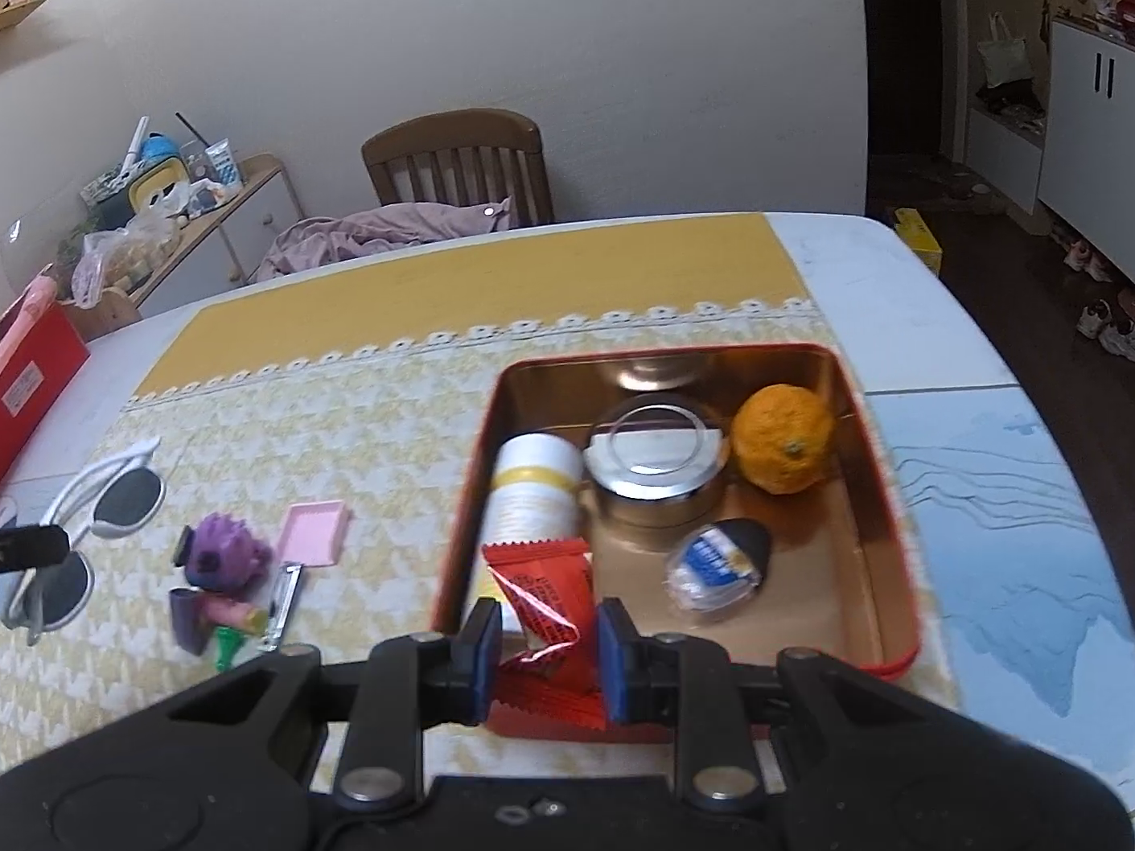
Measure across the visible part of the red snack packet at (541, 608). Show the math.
Real span ≈ 4.2 cm
Endpoints: (536, 542), (551, 717)
Span in pixels = √((551 − 536)² + (717 − 542)²) = 176 px
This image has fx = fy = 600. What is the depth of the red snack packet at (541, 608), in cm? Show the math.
Depth = focal length × real span ÷ span in pixels = 600 × 4.2 ÷ 176 = 14.3 cm
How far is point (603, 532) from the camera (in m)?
0.312
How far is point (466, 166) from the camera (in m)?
1.109
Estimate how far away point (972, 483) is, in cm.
28.4
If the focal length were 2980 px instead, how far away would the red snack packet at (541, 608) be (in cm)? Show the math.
Depth = focal length × real span ÷ span in pixels = 2980 × 4.2 ÷ 176 = 71.1 cm
